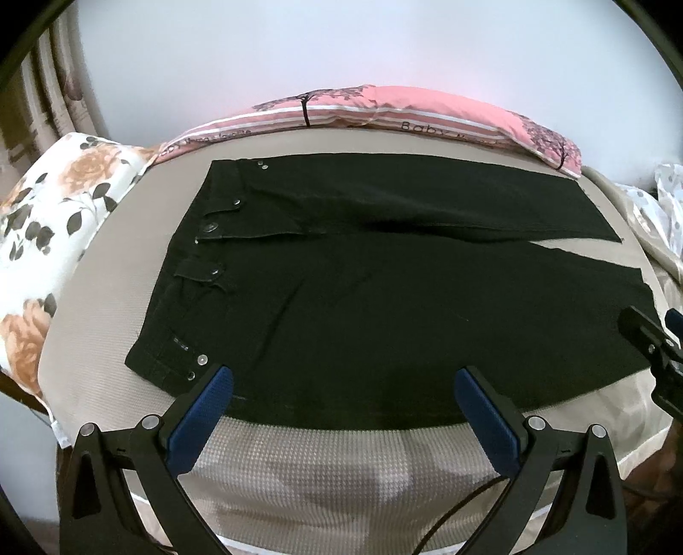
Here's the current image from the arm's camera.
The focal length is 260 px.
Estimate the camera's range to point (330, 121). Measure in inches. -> ~17.2 in.
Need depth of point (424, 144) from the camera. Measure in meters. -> ~0.419 m.
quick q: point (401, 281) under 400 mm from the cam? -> Yep.
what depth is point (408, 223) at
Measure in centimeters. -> ~27.6 cm.
